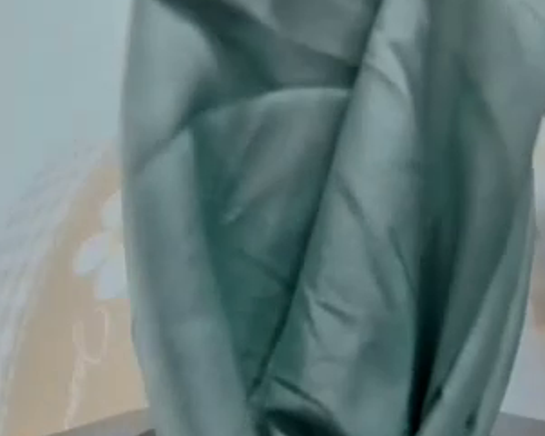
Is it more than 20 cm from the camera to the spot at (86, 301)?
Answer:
yes
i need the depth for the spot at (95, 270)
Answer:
Looking through the camera, the spot at (95, 270) is about 29.0 cm away.
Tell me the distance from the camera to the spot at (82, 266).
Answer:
By my estimate, the spot at (82, 266) is 30.3 cm from the camera.
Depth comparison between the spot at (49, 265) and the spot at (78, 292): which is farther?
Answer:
Of the spot at (49, 265) and the spot at (78, 292), the one farther from the camera is the spot at (49, 265).
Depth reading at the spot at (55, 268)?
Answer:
The image puts the spot at (55, 268) at a depth of 32.5 cm.
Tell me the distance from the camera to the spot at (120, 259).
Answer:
The depth of the spot at (120, 259) is 28.5 cm.
